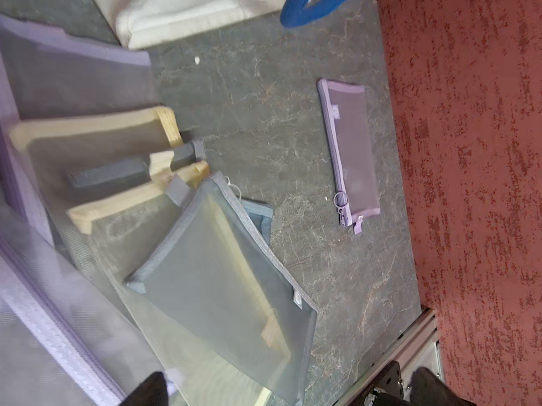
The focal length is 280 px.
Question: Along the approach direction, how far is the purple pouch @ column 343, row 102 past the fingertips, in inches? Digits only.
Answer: 16.9

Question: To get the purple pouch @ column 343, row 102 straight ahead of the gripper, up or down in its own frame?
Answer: up

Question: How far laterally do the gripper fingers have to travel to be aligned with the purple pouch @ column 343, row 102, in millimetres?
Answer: 88 to the right

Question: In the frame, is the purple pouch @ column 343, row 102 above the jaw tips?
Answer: yes

